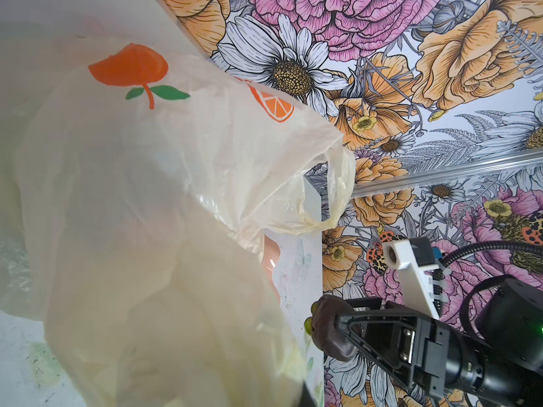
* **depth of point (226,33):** 470 mm
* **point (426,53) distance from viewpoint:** 479 mm
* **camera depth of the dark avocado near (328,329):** 252 mm
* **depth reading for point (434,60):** 491 mm
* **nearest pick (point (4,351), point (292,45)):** point (4,351)
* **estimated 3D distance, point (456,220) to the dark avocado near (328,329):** 768 mm
